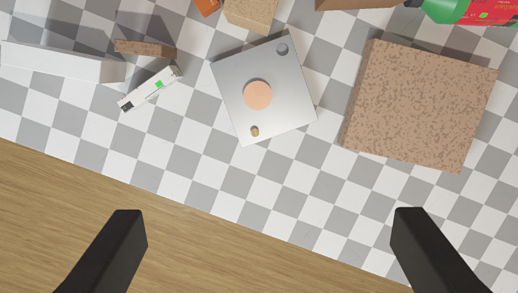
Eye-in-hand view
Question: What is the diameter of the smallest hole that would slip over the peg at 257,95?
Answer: 0.04m

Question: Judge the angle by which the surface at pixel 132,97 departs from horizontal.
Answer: 0°

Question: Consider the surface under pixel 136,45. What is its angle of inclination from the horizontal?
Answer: 0°

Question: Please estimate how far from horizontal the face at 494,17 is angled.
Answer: 53°

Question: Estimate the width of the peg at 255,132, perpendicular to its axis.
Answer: 0.01m

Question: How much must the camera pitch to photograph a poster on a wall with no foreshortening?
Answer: 78°

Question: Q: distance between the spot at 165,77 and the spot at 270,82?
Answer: 0.12m

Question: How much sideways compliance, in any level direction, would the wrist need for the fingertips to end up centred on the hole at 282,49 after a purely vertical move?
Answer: 0.09m

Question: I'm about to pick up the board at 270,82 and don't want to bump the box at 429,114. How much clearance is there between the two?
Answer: 0.03m

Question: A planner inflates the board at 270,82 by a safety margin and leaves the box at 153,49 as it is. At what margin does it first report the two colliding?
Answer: 0.04m

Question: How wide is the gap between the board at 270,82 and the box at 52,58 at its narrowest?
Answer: 0.10m

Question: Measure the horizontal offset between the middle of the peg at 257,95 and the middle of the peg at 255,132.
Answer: 0.05m

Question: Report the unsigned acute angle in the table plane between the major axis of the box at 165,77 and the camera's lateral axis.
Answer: 34°

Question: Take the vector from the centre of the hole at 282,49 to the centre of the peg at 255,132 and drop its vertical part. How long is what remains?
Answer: 0.10m

